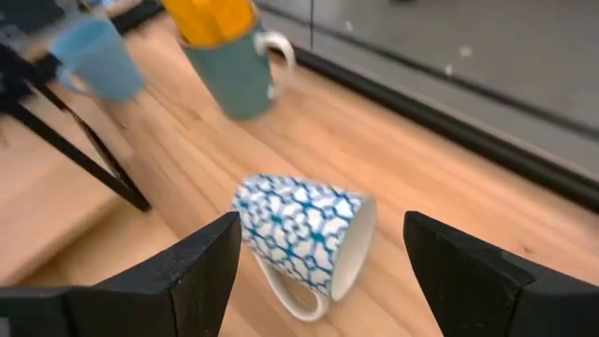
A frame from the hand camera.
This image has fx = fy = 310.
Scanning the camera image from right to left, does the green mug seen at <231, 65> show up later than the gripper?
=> Yes
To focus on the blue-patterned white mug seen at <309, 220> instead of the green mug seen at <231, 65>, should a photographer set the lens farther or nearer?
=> Nearer
